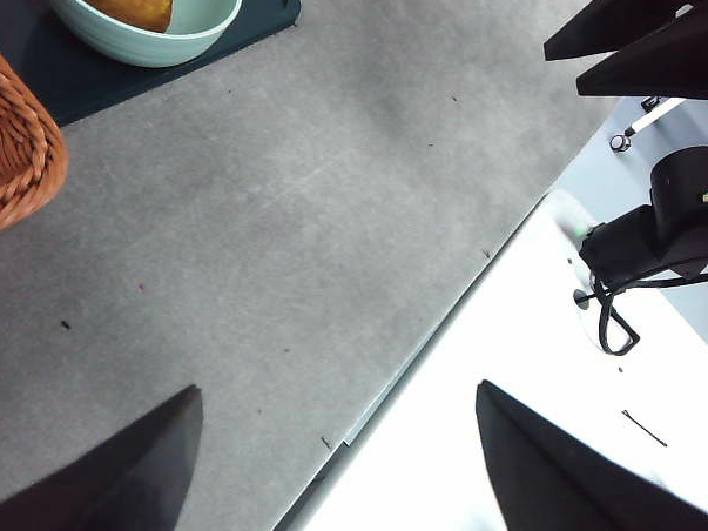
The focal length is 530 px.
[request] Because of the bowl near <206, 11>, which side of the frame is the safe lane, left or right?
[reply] Right
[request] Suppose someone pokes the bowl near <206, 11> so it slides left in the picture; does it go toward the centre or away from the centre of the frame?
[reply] Away from the centre
